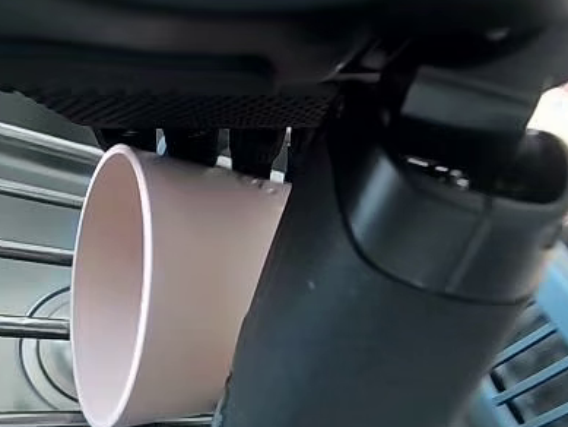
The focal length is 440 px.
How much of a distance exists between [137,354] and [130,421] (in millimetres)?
24

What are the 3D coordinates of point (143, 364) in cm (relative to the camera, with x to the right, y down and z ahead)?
(-3.2, 3.4, 9.8)

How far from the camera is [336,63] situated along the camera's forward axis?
0.06m

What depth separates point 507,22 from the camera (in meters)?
0.05

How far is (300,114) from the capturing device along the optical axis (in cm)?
8.0

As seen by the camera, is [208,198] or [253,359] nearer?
[253,359]

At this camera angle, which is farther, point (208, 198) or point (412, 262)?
point (208, 198)

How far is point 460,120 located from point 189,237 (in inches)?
2.67

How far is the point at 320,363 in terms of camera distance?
0.07m

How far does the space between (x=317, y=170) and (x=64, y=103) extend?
0.158 ft

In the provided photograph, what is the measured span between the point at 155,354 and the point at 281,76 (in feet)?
0.23

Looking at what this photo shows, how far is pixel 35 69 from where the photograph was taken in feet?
0.18

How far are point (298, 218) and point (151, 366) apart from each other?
0.06m

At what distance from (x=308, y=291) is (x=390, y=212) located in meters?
0.02

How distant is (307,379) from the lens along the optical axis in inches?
2.76

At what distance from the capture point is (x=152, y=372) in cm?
10.0

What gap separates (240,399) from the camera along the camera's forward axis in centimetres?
8.4

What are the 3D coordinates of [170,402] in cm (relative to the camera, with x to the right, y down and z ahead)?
(-2.8, 4.6, 10.7)

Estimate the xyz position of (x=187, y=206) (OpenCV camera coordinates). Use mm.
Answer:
(-24, -2, 108)

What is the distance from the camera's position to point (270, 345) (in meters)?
0.07

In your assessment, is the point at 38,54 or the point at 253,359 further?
the point at 253,359

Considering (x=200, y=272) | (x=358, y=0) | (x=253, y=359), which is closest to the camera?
(x=358, y=0)

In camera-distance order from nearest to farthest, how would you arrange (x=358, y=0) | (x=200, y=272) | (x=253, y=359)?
(x=358, y=0) < (x=253, y=359) < (x=200, y=272)
